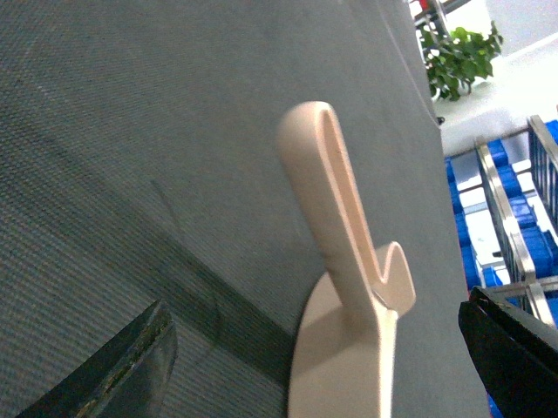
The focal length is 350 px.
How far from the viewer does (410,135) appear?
790mm

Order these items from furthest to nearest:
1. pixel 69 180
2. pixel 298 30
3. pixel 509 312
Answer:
pixel 298 30, pixel 69 180, pixel 509 312

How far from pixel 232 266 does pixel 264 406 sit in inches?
3.08

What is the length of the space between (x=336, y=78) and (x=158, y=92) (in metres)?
0.328

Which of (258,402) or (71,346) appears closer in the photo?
(71,346)

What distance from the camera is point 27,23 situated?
140mm

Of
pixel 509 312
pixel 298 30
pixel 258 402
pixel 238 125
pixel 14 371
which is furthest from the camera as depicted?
pixel 298 30

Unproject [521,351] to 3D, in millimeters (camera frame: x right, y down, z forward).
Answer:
(53, 31, 79)

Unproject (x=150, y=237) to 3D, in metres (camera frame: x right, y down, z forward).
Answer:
(-0.062, 0.010, 0.159)

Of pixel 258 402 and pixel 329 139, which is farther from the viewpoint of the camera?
pixel 258 402

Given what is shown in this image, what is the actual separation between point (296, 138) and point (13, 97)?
105 millimetres

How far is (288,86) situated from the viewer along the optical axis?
0.329 metres

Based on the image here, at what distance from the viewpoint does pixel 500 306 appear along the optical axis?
8.8 centimetres

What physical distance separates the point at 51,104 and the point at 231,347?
137mm

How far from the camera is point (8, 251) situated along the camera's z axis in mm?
115

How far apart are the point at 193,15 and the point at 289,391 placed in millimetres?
249

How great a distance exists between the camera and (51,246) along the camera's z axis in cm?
12.5

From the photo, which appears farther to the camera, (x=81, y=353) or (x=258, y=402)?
(x=258, y=402)

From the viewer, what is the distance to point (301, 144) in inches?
4.61

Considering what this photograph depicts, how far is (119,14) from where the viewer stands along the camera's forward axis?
0.593 feet

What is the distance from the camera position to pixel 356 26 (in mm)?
646

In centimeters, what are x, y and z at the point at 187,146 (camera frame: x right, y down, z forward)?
(-5.6, -3.8, 19.4)

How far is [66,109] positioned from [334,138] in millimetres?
109
